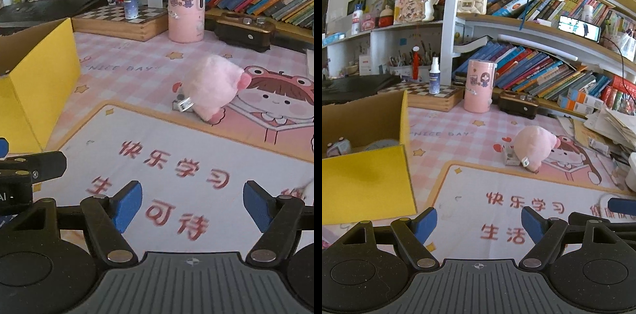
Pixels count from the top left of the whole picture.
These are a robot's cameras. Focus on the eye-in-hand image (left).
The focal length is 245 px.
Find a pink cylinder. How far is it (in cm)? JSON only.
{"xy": [185, 6], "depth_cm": 48.6}
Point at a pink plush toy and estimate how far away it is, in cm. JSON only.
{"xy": [212, 88], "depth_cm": 29.6}
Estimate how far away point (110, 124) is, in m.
0.329
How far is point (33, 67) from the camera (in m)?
0.258
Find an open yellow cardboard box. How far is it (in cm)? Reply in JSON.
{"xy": [17, 96], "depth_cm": 22.4}
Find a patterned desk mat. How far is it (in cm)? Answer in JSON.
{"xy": [167, 139], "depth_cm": 31.0}
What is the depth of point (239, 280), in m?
0.048
